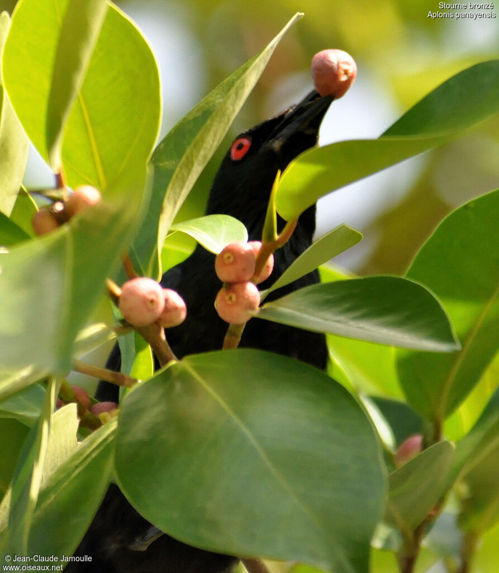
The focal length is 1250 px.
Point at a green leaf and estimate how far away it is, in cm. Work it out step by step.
Pixel: (194, 150)
Endpoints: (137, 254), (294, 15)
Apparent span = √((294 - 137)² + (254 - 15)²) = 286 px
True span ≈ 7.8 cm
Distance = focal length × true span / apparent span = 1250 × 7.8 / 286 = 34.1 cm
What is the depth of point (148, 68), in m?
0.348
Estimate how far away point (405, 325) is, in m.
0.318
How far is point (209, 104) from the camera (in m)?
0.356
